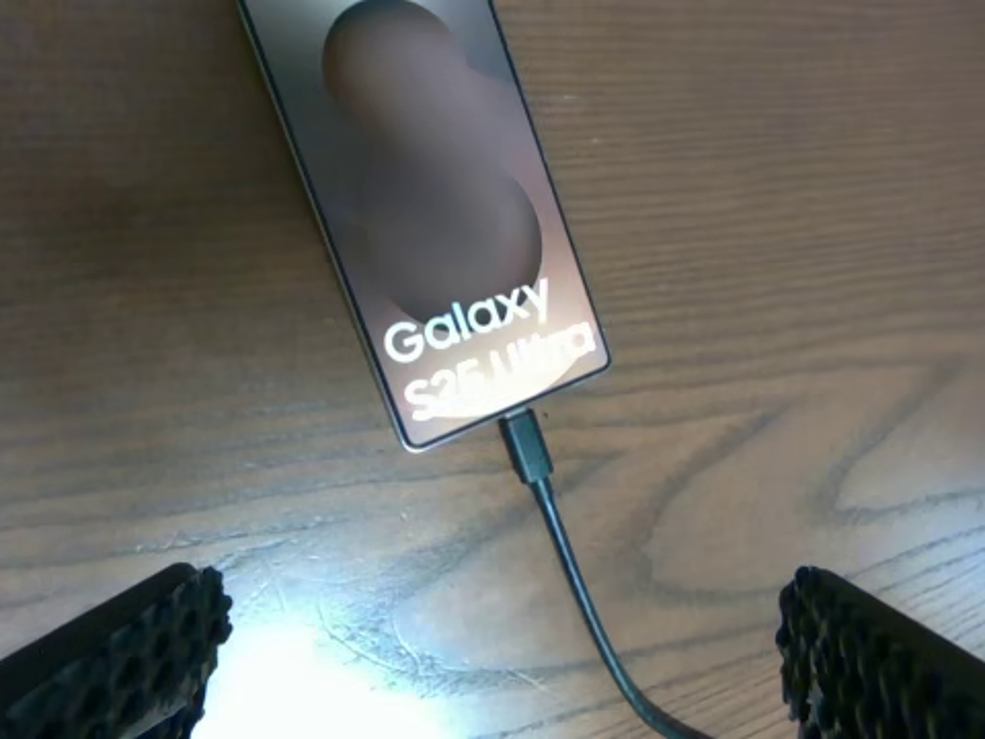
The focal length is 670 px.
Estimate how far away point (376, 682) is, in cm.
20.8
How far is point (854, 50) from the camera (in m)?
0.29
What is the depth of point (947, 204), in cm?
31.3
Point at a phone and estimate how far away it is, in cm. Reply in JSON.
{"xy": [390, 74], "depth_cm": 20.3}
